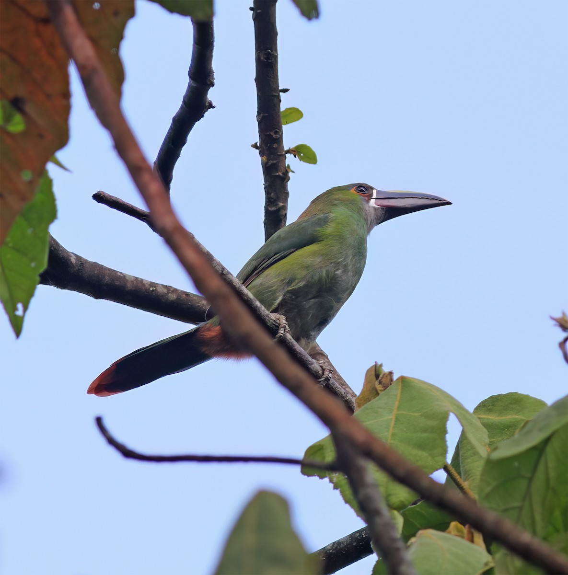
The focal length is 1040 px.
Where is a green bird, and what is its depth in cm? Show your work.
Position in the image: (283, 281)
Endpoints: (93, 393), (426, 195)
Size in the image = sqrt((426 - 93)^2 + (393 - 195)^2) = 387 px
True size: about 29.5 cm
Distance = focal length * true size / size in the image = 1040 * 29.5 / 387 = 79.3 cm
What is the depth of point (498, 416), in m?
0.43
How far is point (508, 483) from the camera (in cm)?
34.2
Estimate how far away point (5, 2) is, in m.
0.32
